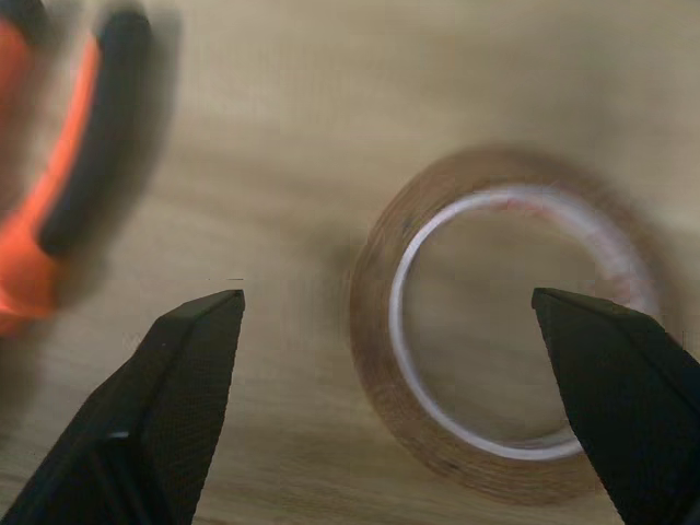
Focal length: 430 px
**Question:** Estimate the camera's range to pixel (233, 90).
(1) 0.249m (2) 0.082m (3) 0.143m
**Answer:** 3

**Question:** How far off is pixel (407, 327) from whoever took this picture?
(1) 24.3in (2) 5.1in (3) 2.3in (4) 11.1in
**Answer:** 2

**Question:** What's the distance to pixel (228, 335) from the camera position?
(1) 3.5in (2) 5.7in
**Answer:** 1

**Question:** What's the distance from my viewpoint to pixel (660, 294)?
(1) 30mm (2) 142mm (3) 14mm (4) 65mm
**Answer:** 2

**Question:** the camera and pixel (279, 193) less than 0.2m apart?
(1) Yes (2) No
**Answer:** 1

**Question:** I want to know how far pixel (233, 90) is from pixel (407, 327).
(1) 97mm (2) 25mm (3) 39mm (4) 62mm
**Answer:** 1

